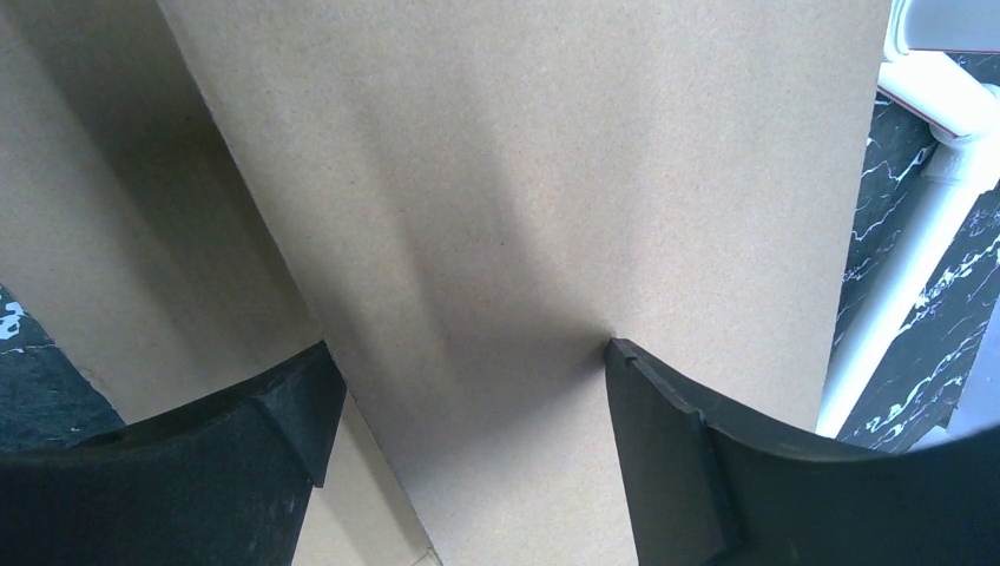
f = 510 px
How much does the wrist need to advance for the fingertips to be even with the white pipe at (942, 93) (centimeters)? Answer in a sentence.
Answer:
Looking down the gripper's axis, the fingertips are behind the white pipe at (942, 93) by 14.3 cm.
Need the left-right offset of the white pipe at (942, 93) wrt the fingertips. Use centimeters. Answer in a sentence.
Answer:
Compared with the fingertips, the white pipe at (942, 93) sits off to the side by 22.3 cm to the right.
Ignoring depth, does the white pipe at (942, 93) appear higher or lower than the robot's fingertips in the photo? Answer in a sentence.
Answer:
The white pipe at (942, 93) is higher in the photo.
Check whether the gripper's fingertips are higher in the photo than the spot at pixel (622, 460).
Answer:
Yes.
